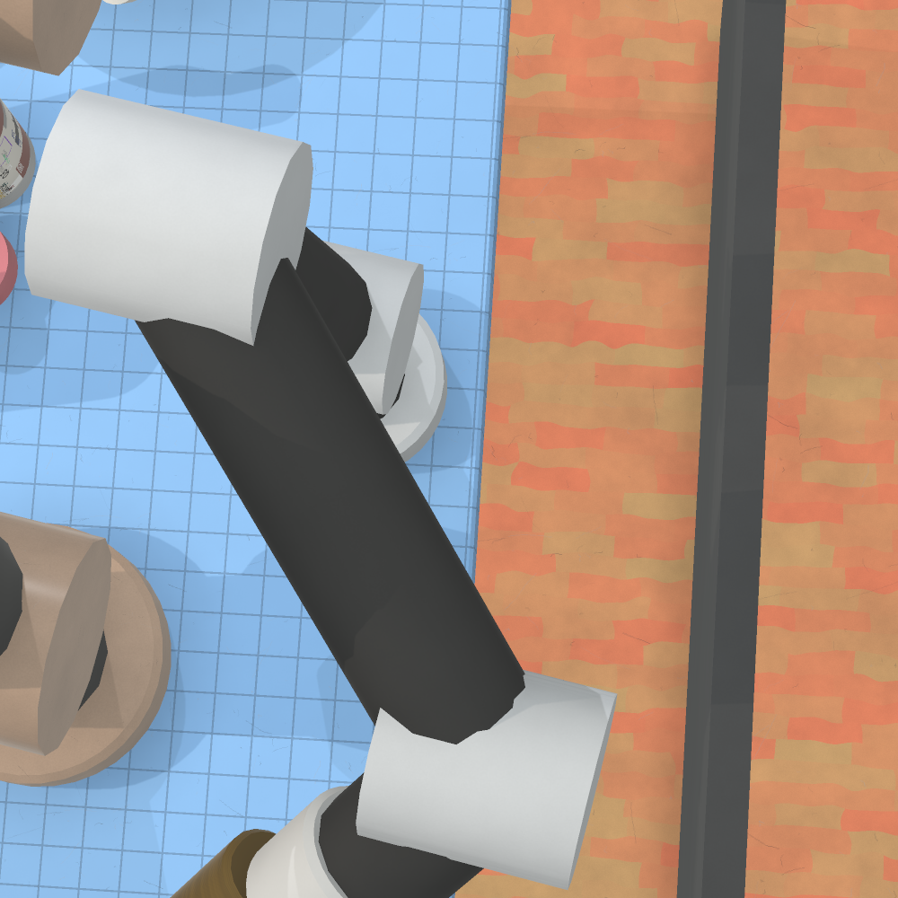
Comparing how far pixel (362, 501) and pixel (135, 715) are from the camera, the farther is pixel (135, 715).
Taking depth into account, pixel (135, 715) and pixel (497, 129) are 37 centimetres apart.
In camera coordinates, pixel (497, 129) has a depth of 152 centimetres.
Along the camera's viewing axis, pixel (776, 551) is 241 centimetres out.
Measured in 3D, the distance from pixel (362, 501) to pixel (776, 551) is 146 centimetres.
